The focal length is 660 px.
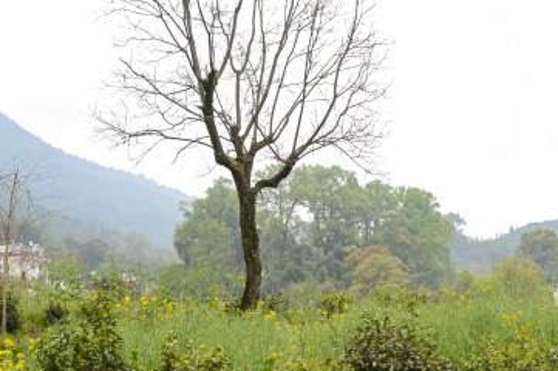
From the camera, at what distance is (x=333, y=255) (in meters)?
50.8

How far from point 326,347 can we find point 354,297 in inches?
218

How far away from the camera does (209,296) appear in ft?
46.2

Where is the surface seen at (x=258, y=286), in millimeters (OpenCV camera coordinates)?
(-377, 2233, 14717)

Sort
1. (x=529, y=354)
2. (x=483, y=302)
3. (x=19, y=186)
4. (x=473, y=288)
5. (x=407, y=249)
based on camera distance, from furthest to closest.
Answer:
(x=407, y=249) > (x=19, y=186) > (x=473, y=288) > (x=483, y=302) > (x=529, y=354)

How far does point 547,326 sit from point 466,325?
39.8 inches

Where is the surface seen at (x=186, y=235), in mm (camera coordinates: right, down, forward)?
(-7298, 4183, 56317)

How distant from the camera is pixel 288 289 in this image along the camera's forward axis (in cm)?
4610

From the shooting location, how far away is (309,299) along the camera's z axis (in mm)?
14170

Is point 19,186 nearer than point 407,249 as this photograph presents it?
Yes

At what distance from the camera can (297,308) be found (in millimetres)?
13119

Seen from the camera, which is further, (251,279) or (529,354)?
(251,279)

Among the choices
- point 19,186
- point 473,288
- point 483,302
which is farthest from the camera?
point 19,186

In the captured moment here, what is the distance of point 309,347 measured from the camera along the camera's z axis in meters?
7.83

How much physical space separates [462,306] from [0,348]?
7369 millimetres

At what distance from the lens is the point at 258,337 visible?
8.69 metres

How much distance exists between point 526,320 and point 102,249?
64.6 meters

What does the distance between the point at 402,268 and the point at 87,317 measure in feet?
133

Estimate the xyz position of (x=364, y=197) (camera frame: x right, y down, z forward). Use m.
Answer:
(7.01, 0.98, 53.00)

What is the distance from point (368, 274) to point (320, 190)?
40.2 ft

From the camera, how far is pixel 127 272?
1461 cm

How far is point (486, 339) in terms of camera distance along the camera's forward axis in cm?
723

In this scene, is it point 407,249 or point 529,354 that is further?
point 407,249
